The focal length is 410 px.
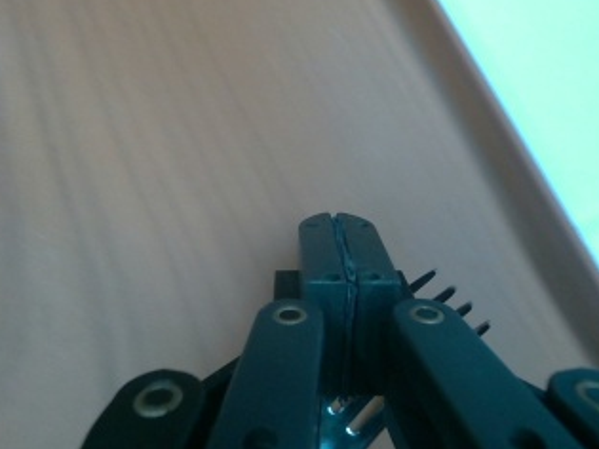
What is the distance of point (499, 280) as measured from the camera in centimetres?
11.7

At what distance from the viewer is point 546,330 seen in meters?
0.115

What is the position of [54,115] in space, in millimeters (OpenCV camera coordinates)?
(-71, -31, 118)

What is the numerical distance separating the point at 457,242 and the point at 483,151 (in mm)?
30

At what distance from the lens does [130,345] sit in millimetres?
105

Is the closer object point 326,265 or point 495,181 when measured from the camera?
point 326,265

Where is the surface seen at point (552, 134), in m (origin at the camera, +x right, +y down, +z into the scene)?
(0.083, -0.030, 0.135)

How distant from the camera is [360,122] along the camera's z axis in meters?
0.126

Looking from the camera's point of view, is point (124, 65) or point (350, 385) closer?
point (350, 385)

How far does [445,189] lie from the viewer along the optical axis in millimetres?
123

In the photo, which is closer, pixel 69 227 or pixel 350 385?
pixel 350 385

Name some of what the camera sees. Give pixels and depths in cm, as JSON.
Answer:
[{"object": "tray", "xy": [86, 137], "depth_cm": 11.7}]

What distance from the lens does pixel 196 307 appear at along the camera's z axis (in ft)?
0.357

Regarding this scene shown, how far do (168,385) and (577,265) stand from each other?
117 mm

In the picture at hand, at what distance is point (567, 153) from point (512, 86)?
0.028 m

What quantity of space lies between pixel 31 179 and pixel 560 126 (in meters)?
0.163

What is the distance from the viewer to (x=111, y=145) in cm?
11.7

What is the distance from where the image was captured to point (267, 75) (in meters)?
0.127
